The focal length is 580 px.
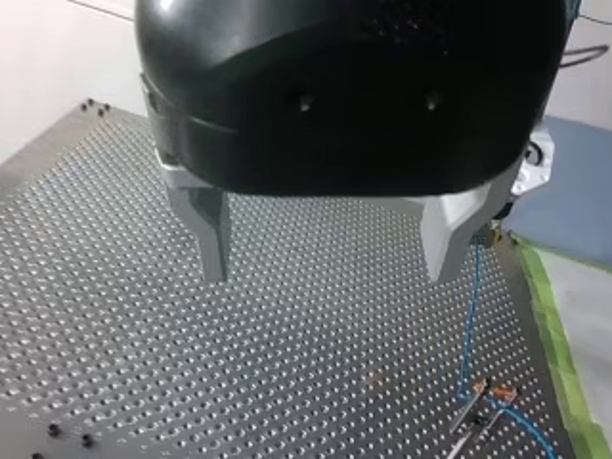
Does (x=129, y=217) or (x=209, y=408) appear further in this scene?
(x=129, y=217)

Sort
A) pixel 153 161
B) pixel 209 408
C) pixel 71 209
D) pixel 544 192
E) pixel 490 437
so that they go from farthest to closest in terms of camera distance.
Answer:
pixel 544 192 → pixel 153 161 → pixel 71 209 → pixel 490 437 → pixel 209 408

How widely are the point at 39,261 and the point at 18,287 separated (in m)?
0.051

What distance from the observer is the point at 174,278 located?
2.329 feet

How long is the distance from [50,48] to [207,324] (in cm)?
110.0

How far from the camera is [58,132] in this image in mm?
914

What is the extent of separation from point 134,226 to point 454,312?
18.01 inches

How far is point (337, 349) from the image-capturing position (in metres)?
0.689

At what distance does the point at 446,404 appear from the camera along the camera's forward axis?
0.666m

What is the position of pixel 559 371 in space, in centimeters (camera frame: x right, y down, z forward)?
(33.5, 18.9, 78.0)

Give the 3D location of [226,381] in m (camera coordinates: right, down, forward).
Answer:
(-0.082, 0.158, 0.597)

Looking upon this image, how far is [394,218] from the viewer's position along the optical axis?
1.010m

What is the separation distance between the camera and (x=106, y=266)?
0.688 metres

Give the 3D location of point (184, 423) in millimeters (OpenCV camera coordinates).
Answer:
(-115, 183, 541)

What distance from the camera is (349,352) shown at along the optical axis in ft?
2.266

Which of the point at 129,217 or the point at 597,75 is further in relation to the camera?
the point at 597,75

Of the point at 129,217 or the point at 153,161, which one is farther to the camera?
the point at 153,161

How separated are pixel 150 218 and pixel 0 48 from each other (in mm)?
970

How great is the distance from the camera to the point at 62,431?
1.627ft

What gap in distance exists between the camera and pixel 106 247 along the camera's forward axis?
2.353 feet

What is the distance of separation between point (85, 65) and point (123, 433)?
46.63 inches

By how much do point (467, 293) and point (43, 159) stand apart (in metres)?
0.656

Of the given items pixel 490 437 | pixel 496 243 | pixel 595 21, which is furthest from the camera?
pixel 595 21
